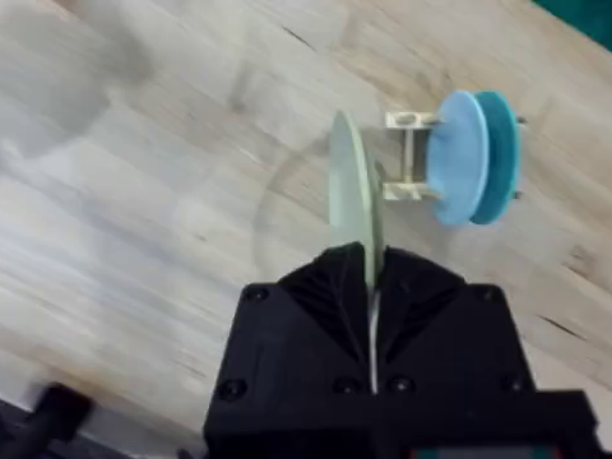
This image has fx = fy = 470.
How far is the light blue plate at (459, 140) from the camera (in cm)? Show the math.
Actual size ≈ 10.8 cm
Opposite edges: (458, 92), (458, 223)
Size in the image = 223 - 92 = 131 px
Distance from the camera = focal length · actual size / size in the image = 470 · 10.8 / 131 = 38.7 cm
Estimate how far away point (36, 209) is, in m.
0.43
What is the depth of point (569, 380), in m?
0.52
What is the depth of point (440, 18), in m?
0.44
